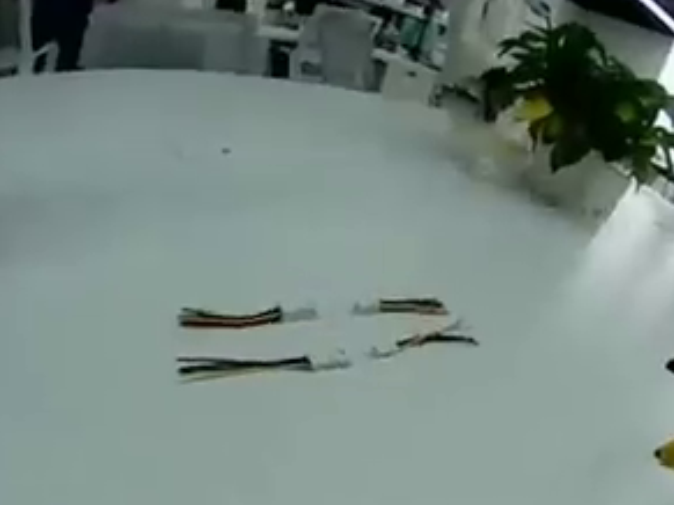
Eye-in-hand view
**Question:** Need depth of the spot at pixel (626, 84) from the camera.
**Answer:** Around 66.4 cm.

**Question:** Depth to the spot at pixel (508, 434), please.
**Answer:** Around 27.3 cm.

**Question:** I need to know: is the spot at pixel (286, 170) nearer the camera than the spot at pixel (348, 327) is? Return a boolean.
**Answer:** False

**Question:** Of the spot at pixel (591, 445) and the spot at pixel (133, 107), which lies nearer to the camera?
**Answer:** The spot at pixel (591, 445).

